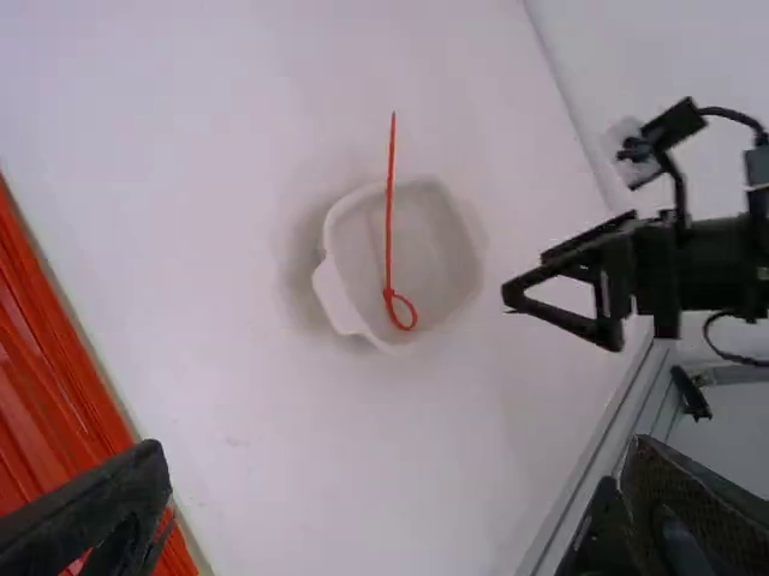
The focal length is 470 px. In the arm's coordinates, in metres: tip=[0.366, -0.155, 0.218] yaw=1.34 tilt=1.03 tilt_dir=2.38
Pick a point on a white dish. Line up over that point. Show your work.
White dish: pixel (329, 288)
Spot straight below the gripper: (124, 471)
Error right in the picture ≈ 0.107 m
Error up in the picture ≈ 0.129 m
Picture right, in the arm's axes = (cos(yaw), sin(yaw)) = (cos(1.34), sin(1.34)) = (0.229, 0.973)
Picture up, in the arm's axes = (-sin(yaw), cos(yaw)) = (-0.973, 0.229)
Move = error right × picture right + error up × picture up = 0.107 × (0.229, 0.973) + 0.129 × (-0.973, 0.229) = (-0.101, 0.134) m
Target = tip + move = (0.366, -0.155) + (-0.101, 0.134) = (0.265, -0.021) m
Distance to move = √((-0.101)² + 0.134²) = 0.168 m
Lined up already (within 0.02 m)? 0.168 ≥ 0.02, so no
